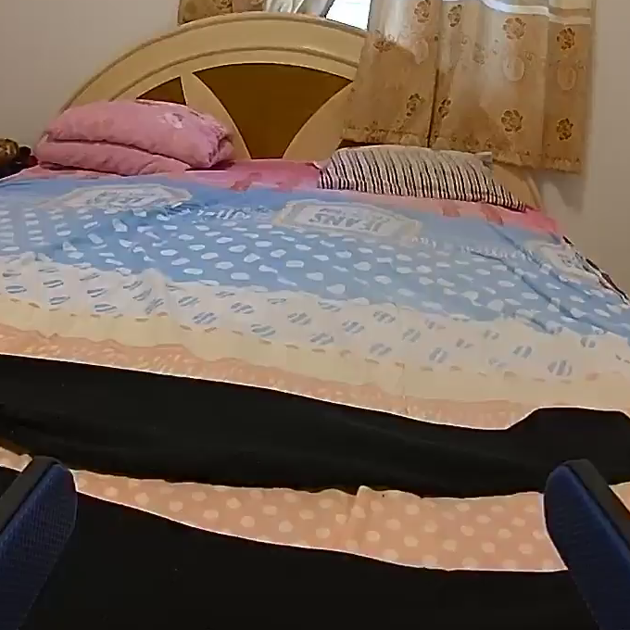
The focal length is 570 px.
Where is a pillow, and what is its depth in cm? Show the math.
Pixel: (417, 171)
Edges: (327, 163), (498, 182)
Size in the image = √((498 − 327)² + (182 − 163)²) = 172 px
True size ≈ 52.6 cm
Distance = focal length × true size / size in the image = 570 × 52.6 / 172 = 174.3 cm
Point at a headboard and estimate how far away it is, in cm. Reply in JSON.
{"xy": [278, 76], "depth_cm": 189.8}
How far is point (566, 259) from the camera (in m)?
1.136
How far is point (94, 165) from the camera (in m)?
1.621
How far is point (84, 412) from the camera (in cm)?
43.5
